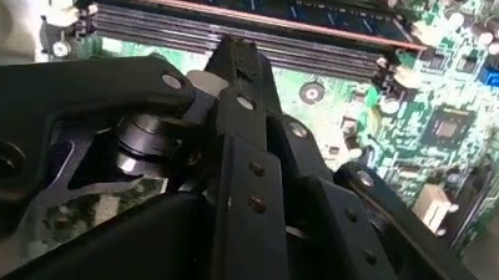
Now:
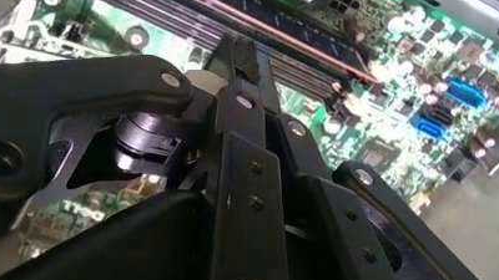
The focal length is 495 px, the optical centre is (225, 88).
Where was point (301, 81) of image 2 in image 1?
[340, 66]
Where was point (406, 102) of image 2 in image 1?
[467, 59]
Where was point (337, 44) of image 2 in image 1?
[369, 17]
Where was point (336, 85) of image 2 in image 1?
[381, 60]
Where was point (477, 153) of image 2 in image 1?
out of view
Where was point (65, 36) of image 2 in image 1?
hidden
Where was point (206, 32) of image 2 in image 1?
hidden
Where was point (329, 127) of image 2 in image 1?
[387, 107]
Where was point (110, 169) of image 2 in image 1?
on the gripper
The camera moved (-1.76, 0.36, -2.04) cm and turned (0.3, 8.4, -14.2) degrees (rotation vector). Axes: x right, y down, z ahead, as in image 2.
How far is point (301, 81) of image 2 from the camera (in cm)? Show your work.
Same point in image 1: (340, 66)
Lens distortion: small
With the camera's turn undone = (340, 66) rotated by (-0.3, -8.4, 14.2) degrees = (268, 88)
Disparity in x = 268 - 301 = -33 px
Pixels from centre = 268 - 225 = 43 px
Depth = (focal length × move right - pixels from centre × move ahead) / disparity = (495 × (-1.76) - 43 × (-2.04)) / (-33) = (-871.2 - (-87.72)) / (-33) = -783.48 / (-33) = 23.7 cm
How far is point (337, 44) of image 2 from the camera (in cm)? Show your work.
Same point in image 1: (369, 17)
Lens distortion: small
With the camera's turn undone = (369, 17) rotated by (-0.3, -8.4, 14.2) degrees = (306, 49)
Disparity in x = 306 - 337 = -31 px
Pixels from centre = 306 - 225 = 81 px
Depth = (focal length × move right - pixels from centre × move ahead) / disparity = (495 × (-1.76) - 81 × (-2.04)) / (-31) = (-871.2 - (-165.24)) / (-31) = -705.96 / (-31) = 22.8 cm
